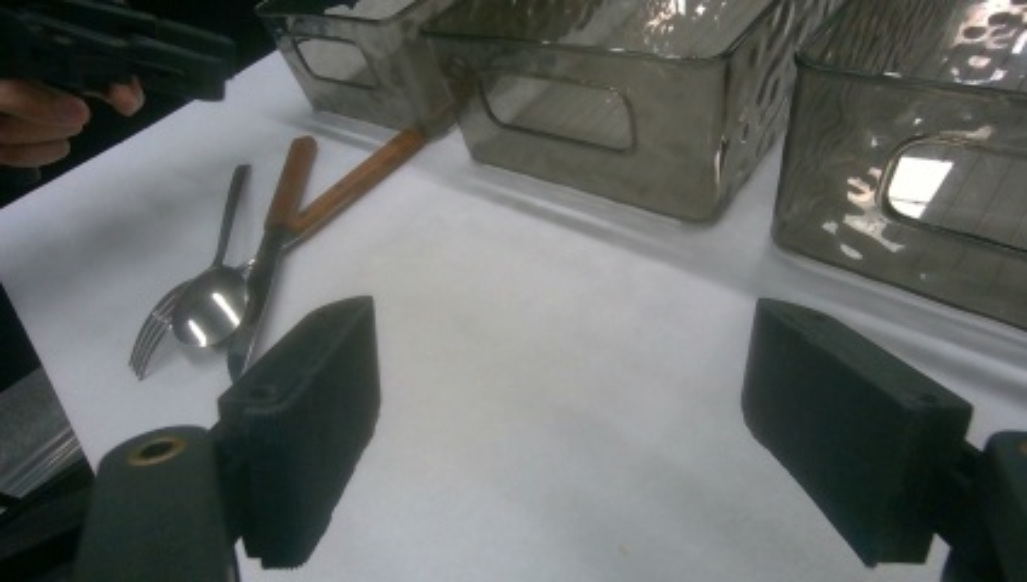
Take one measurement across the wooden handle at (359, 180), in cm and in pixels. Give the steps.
Physical span ≈ 9.8 cm
Opposite edges: (294, 232), (420, 133)
Apparent span = √((420 - 294)² + (232 - 133)²) = 160 px
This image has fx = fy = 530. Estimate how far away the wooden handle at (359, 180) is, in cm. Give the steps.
Depth = focal length · physical span / apparent span = 530 · 9.8 / 160 = 32.5 cm
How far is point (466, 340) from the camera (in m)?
0.221
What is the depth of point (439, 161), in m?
0.317
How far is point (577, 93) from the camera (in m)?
0.223
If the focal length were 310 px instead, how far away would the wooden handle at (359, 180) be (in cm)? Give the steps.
Depth = focal length · physical span / apparent span = 310 · 9.8 / 160 = 19.0 cm
